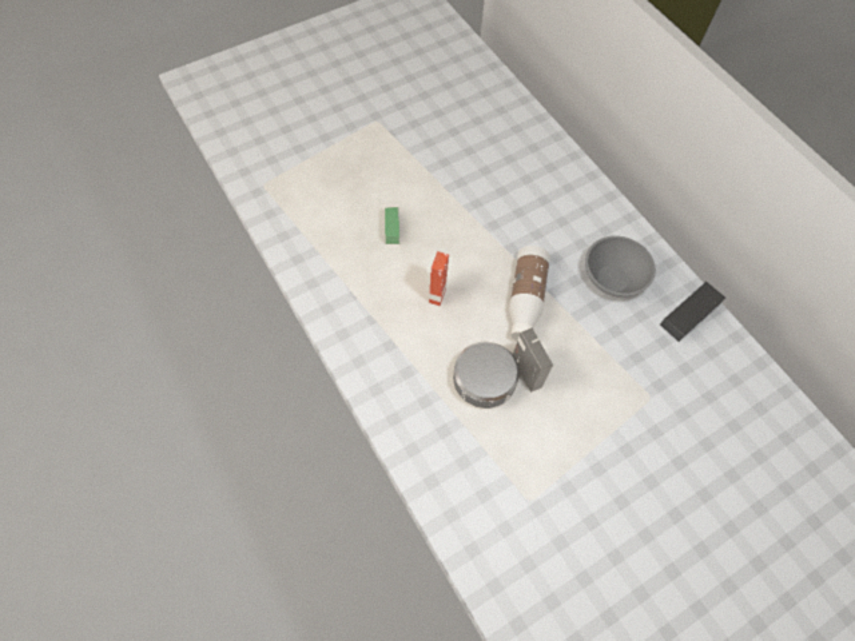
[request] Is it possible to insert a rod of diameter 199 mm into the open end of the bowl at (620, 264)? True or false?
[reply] false
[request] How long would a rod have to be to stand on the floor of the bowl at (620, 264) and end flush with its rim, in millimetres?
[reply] 37 mm
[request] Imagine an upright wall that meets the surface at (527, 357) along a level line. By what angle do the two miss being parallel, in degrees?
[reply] 1°
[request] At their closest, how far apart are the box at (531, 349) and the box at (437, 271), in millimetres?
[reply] 124 mm
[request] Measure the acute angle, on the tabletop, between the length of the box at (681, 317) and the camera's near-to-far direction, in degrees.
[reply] 47°
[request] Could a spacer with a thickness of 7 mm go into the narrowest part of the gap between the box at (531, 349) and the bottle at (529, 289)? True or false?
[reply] true
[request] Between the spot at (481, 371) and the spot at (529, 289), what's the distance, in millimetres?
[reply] 137 mm
